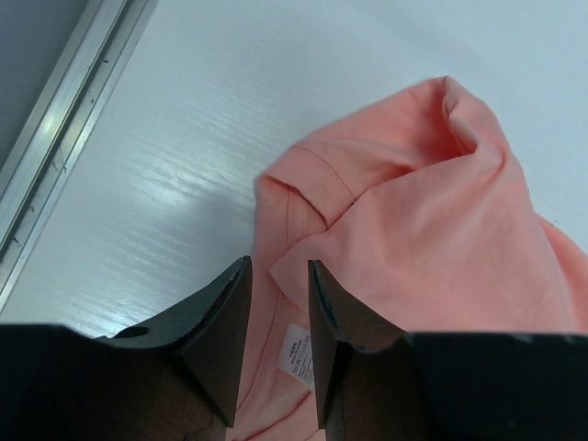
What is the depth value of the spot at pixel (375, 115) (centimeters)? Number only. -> 19.7
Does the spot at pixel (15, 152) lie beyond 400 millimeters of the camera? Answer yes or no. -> no
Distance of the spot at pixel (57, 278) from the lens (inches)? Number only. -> 6.7
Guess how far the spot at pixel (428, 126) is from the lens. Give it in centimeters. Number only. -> 19.9
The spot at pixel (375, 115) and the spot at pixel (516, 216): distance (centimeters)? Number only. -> 9.0
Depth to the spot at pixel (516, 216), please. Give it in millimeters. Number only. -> 182
